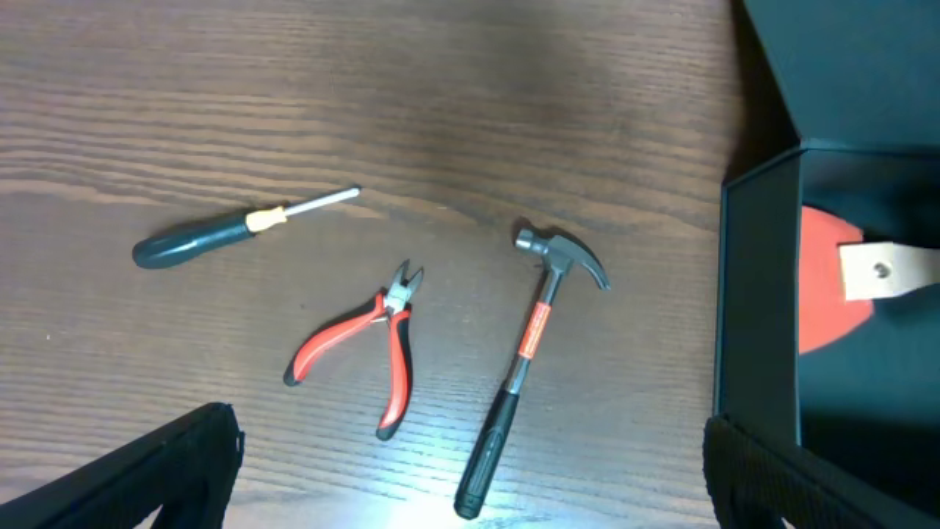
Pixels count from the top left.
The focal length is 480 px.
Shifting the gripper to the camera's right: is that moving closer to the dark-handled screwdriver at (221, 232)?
no
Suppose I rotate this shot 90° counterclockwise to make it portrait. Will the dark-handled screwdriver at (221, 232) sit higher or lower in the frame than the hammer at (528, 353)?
lower
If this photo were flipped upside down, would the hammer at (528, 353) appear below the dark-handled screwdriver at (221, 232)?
no
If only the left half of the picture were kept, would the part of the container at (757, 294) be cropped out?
yes
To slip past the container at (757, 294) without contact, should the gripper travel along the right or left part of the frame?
left
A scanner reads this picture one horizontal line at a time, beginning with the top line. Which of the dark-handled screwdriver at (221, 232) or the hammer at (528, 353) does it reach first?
the dark-handled screwdriver
